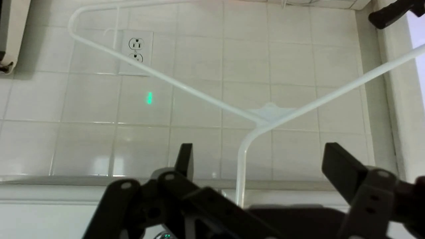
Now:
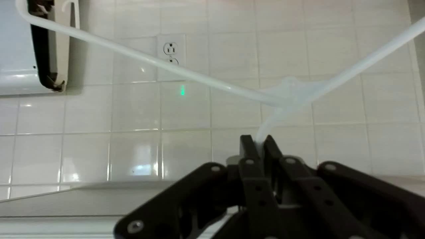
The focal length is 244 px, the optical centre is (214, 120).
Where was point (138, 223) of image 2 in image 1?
on the gripper
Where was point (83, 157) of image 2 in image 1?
[23, 147]
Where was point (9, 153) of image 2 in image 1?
out of view
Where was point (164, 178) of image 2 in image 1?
[115, 173]
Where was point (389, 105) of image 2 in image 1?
[339, 117]
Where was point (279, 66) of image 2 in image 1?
[242, 72]
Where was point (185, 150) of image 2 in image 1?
[141, 146]
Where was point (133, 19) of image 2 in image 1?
[100, 10]
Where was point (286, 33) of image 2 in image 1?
[251, 42]
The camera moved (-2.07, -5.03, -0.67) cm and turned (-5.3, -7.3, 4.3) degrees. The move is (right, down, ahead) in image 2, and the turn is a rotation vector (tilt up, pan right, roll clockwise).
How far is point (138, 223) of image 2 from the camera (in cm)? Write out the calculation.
Match in image 1: it moves with the camera, so can't triangulate
Depth by eye ≈ 8.5 cm
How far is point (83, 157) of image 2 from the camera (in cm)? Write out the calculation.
Match in image 1: (23, 147)
Lens distortion: small
Corrected for the turn = (23, 147) rotated by (5.3, 7.3, -4.3) degrees = (71, 135)
Parallax in y = 135 - 157 = -22 px
Pixels from centre = 135 - 120 = 15 px
Depth = (focal length × move down - pixels from centre × move ahead) / parallax = (244 × (-5.03) - 15 × (-0.67)) / (-22) = (-1227.32 - (-10.05)) / (-22) = -1217.27 / (-22) = 55.3 cm
